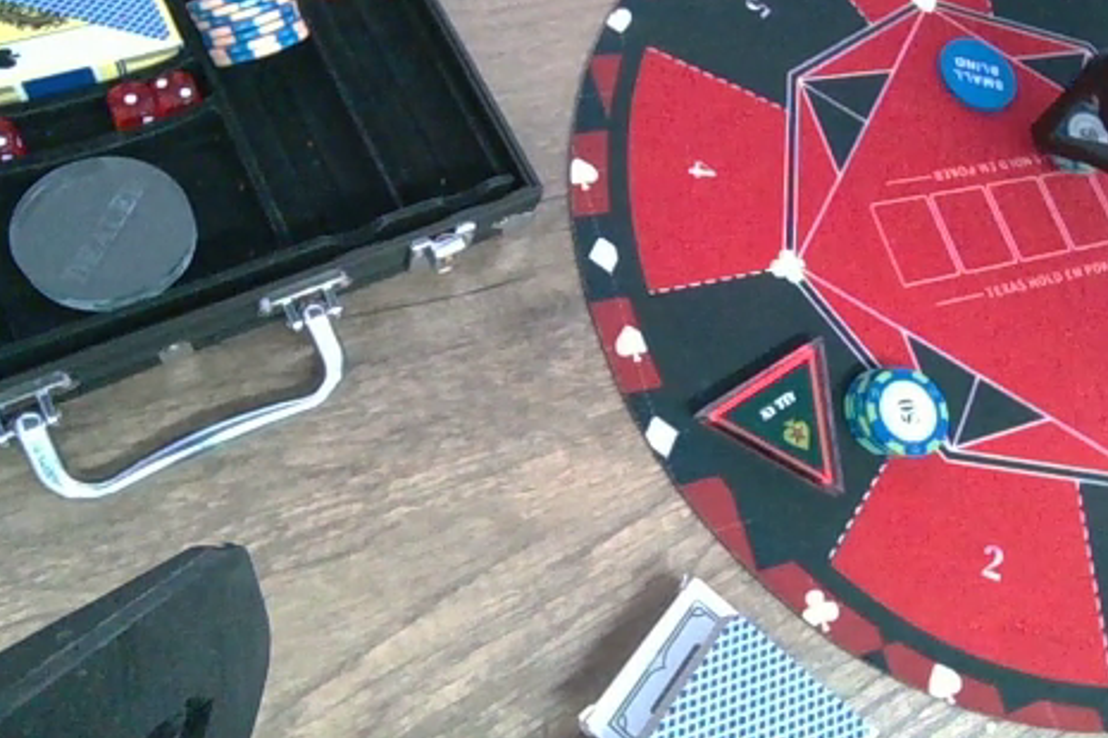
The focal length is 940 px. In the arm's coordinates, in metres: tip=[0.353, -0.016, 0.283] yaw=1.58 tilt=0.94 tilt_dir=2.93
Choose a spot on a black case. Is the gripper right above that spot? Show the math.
Black case: at (341, 160)
Where the gripper would land: (480, 698)
Gap right in the image ≈ -0.077 m
Gap up in the image ≈ 0.203 m
Image right, in the arm's axes = (cos(yaw), sin(yaw)) = (cos(1.58), sin(1.58)) = (-0.009, 1.000)
Image up, in the arm's axes = (-sin(yaw), cos(yaw)) = (-1.000, -0.009)
Move = gap right × image right + gap up × image up = -0.077 × (-0.009, 1.000) + 0.203 × (-1.000, -0.009) = (-0.202, -0.079) m
Goal = tip + move = (0.353, -0.016) + (-0.202, -0.079) = (0.151, -0.095) m
Distance to move = √((-0.202)² + (-0.079)²) = 0.217 m
Lined up (within 0.02 m)? 0.217 ≥ 0.02, so no
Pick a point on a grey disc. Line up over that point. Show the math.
Grey disc: at (103, 227)
Where the gripper would land: (480, 698)
Gap right in the image ≈ -0.155 m
Gap up in the image ≈ 0.157 m
Image right, in the arm's axes = (cos(yaw), sin(yaw)) = (cos(1.58), sin(1.58)) = (-0.009, 1.000)
Image up, in the arm's axes = (-sin(yaw), cos(yaw)) = (-1.000, -0.009)
Move = gap right × image right + gap up × image up = -0.155 × (-0.009, 1.000) + 0.157 × (-1.000, -0.009) = (-0.156, -0.156) m
Goal = tip + move = (0.353, -0.016) + (-0.156, -0.156) = (0.197, -0.172) m
Distance to move = √((-0.156)² + (-0.156)²) = 0.221 m
Lined up to begin with (within 0.02 m)? 0.221 ≥ 0.02, so no
